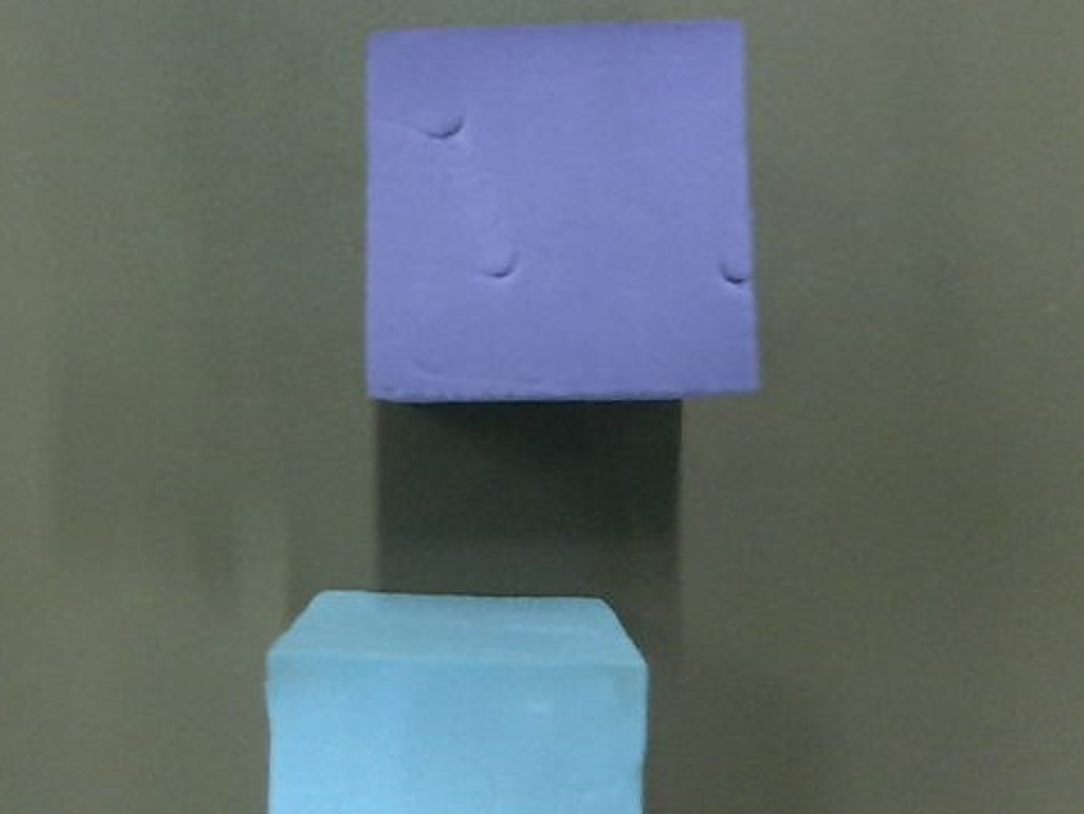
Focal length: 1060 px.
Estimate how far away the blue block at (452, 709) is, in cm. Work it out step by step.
True size ≈ 5.7 cm
Endpoints: (271, 709), (643, 709)
Size in pixels = 643 - 271 = 372 px
Depth = focal length · true size / size in pixels = 1060 · 5.7 / 372 = 16.2 cm
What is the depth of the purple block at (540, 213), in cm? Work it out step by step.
True size ≈ 6.0 cm
Endpoints: (370, 219), (749, 206)
Size in pixels = √((749 - 370)² + (219 - 206)²) = 379 px
Depth = focal length · true size / size in pixels = 1060 · 6.0 / 379 = 16.8 cm
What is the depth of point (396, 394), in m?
0.17
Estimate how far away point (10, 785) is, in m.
0.22
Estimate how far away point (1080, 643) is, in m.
0.21
